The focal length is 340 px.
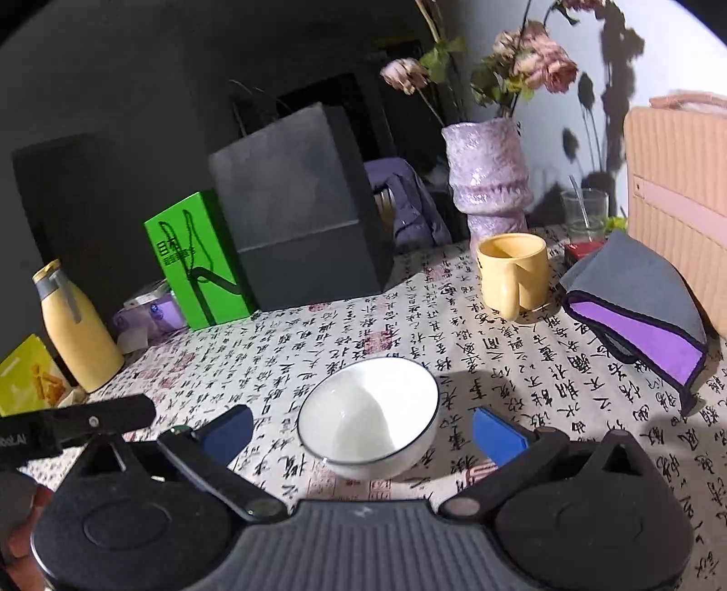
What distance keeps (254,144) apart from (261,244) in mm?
185

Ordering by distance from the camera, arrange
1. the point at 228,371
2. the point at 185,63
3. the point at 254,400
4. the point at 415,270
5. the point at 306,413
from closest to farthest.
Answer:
the point at 306,413
the point at 254,400
the point at 228,371
the point at 415,270
the point at 185,63

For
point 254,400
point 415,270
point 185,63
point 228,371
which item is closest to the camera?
point 254,400

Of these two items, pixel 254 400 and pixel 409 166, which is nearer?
pixel 254 400

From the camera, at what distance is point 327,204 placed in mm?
511

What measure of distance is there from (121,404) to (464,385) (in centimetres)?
30.1

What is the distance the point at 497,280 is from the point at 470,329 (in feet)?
0.233

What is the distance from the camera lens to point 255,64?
3.198m

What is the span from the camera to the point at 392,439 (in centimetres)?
30.0

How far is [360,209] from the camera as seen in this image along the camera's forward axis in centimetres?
51.3

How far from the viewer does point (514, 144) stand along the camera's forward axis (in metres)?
0.433

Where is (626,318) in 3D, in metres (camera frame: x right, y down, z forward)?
(0.265, -0.011, 0.267)

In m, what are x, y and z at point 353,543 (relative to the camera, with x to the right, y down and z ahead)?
(-0.002, 0.036, 0.048)

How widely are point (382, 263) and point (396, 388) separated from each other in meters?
0.331

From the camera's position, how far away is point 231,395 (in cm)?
44.1

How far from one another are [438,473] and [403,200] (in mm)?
1061

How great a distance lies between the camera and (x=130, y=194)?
2449mm

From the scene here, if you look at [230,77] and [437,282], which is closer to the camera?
[437,282]

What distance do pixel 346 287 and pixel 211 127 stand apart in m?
2.902

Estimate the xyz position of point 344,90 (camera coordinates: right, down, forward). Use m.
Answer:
(-0.270, -3.154, 3.670)

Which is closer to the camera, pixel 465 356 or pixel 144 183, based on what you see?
pixel 465 356

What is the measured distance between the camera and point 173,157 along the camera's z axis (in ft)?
7.744

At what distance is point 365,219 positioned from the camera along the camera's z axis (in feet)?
1.748
